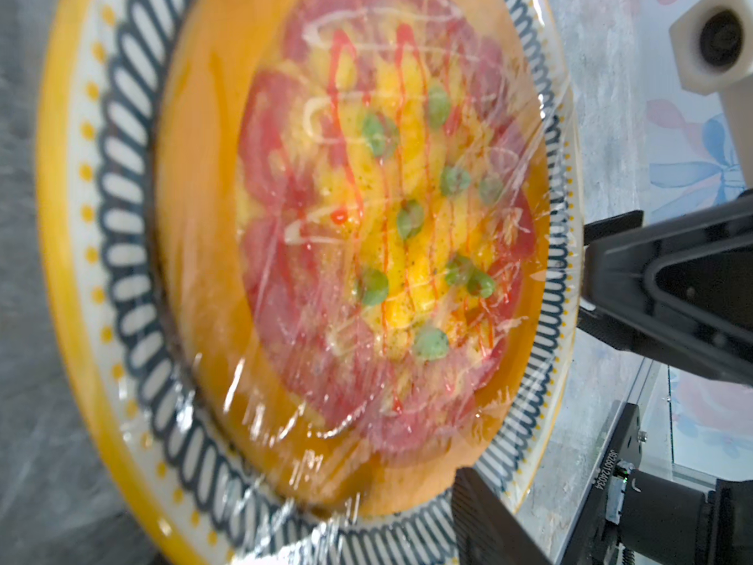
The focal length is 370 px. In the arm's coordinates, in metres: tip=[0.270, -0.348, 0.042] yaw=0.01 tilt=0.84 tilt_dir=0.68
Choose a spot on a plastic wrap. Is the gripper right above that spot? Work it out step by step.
Plastic wrap: pixel (332, 146)
Going straight down, the gripper lands at: (339, 472)
Offset right in the picture ≈ -0.006 m
Offset up in the picture ≈ 0.079 m
Picture right, in the arm's axes = (cos(yaw), sin(yaw)) = (cos(0.01), sin(0.01)) = (1.000, 0.010)
Picture up, in the arm's axes = (-sin(yaw), cos(yaw)) = (-0.010, 1.000)
Move = offset right * picture right + offset up * picture up = -0.006 * (1.000, 0.010) + 0.079 * (-0.010, 1.000) = (-0.007, 0.079) m
Goal = tip + move = (0.270, -0.348) + (-0.007, 0.079) = (0.263, -0.269) m
Distance to move = sqrt((-0.007)^2 + 0.079^2) = 0.079 m
Lined up (within 0.02 m)? 0.079 >= 0.02, so no
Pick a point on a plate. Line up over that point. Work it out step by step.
Plate: pixel (240, 538)
Going straight down, the gripper lands at: (339, 472)
Offset right in the picture ≈ -0.030 m
Offset up in the picture ≈ -0.001 m
Picture right, in the arm's axes = (cos(yaw), sin(yaw)) = (cos(0.01), sin(0.01)) = (1.000, 0.010)
Picture up, in the arm's axes = (-sin(yaw), cos(yaw)) = (-0.010, 1.000)
Move = offset right * picture right + offset up * picture up = -0.030 * (1.000, 0.010) + (-0.001) * (-0.010, 1.000) = (-0.030, -0.001) m
Goal = tip + move = (0.270, -0.348) + (-0.030, -0.001) = (0.240, -0.349) m
Distance to move = sqrt((-0.030)^2 + (-0.001)^2) = 0.030 m
Lined up to begin with (within 0.02 m)? 0.030 >= 0.02, so no
